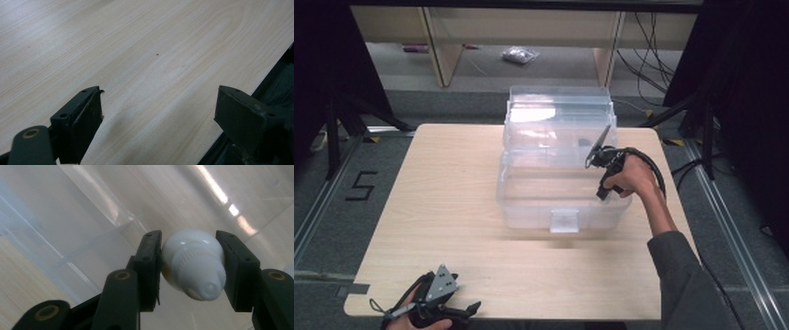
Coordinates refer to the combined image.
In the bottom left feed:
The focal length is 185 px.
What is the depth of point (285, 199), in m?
0.180
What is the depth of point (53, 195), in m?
0.180
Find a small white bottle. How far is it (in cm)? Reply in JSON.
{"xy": [193, 266], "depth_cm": 7.4}
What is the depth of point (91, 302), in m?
0.066
